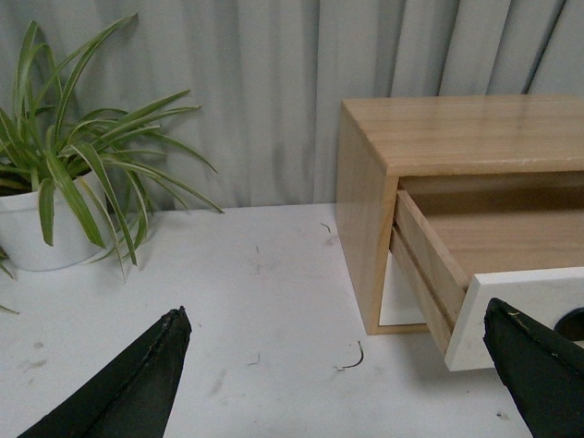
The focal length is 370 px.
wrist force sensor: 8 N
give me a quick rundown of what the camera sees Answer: A white, marked-up surface with a leafy plant in a white pot on the left and a wooden cabinet with an open drawer on the right. A grey curtain hangs behind them. Two dark gripper fingers show at the bottom corners.
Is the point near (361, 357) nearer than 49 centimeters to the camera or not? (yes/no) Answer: Yes
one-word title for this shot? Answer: Drawer
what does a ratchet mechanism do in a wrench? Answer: lets it turn freely one way only
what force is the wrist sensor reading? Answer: The wrist force sensor reads 8 N.
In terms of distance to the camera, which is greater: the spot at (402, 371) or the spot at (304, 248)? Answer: The spot at (304, 248)
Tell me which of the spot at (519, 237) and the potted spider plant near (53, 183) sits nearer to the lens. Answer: The spot at (519, 237)
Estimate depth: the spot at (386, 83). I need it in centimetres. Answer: About 58.2 centimeters
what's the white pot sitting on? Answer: The white pot is sitting on the white surface.
